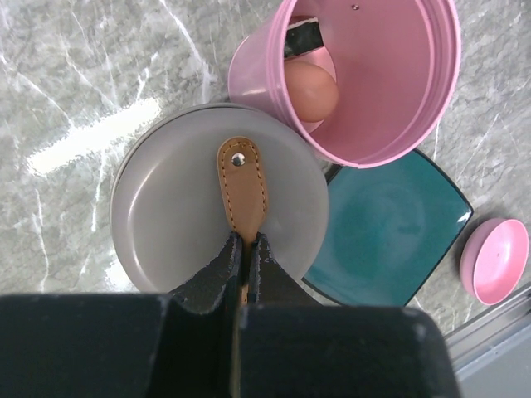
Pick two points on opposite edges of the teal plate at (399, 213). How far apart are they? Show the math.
True size: about 18.5 cm
Edge pixels: (329, 298), (428, 159)
Size in the image = sqrt((428 - 329)^2 + (298 - 159)^2) = 171 px
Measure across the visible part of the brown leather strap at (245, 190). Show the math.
True size: about 1.8 cm
Edge pixels: (222, 196), (265, 187)
Size in the image = sqrt((265 - 222)^2 + (196 - 187)^2) = 44 px
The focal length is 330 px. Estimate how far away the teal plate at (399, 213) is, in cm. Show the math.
Depth = focal length * true size / size in the image = 330 * 18.5 / 171 = 35.7 cm
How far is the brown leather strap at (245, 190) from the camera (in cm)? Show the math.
Depth = focal length * true size / size in the image = 330 * 1.8 / 44 = 13.5 cm
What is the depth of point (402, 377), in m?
0.029
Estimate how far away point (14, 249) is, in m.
0.286
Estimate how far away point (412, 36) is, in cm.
19.5
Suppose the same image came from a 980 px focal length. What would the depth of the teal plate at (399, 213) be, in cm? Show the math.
Depth = focal length * true size / size in the image = 980 * 18.5 / 171 = 106.0 cm
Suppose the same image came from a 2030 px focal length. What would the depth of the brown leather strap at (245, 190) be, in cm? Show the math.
Depth = focal length * true size / size in the image = 2030 * 1.8 / 44 = 83.0 cm
